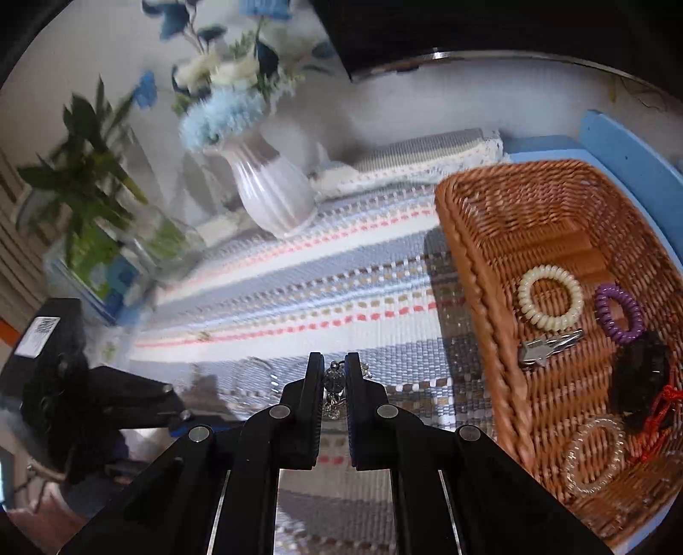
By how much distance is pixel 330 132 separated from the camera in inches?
14.40

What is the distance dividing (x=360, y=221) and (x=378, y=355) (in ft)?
0.594

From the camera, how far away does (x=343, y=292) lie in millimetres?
266

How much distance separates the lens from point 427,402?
0.169 metres

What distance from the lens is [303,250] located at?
33.7cm

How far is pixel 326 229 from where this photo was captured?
34.4cm

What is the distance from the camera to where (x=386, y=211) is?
0.316 metres

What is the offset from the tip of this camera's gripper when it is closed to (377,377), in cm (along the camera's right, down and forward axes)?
(3.1, 3.0, 6.9)

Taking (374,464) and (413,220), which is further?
(413,220)

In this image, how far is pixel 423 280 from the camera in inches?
9.19

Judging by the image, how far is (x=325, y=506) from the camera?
0.483 feet

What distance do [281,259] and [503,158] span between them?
0.350m

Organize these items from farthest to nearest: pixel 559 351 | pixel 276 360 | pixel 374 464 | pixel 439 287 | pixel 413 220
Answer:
pixel 413 220, pixel 276 360, pixel 439 287, pixel 559 351, pixel 374 464

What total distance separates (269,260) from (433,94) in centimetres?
35.0

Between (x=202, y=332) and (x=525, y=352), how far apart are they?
362 mm

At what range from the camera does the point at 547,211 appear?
18.9 centimetres

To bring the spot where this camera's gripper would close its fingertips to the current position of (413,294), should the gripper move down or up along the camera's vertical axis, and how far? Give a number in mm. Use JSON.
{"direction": "up", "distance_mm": 34}

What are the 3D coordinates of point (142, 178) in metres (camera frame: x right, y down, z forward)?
(-0.422, -0.247, 0.420)

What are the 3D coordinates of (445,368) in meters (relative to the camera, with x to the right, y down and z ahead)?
(0.081, 0.056, 0.177)

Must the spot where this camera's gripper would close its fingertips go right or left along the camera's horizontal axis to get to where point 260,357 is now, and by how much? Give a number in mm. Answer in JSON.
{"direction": "left", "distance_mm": 80}

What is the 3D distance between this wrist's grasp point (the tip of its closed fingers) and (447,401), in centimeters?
9.4

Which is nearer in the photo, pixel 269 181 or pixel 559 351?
pixel 559 351

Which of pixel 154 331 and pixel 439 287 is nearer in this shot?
pixel 439 287

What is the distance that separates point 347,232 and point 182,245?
1.082ft

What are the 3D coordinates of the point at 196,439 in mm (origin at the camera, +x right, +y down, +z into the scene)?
(-42, 44, 61)

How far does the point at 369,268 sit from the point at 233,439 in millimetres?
225

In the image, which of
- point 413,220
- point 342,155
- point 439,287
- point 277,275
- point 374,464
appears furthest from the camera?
point 342,155
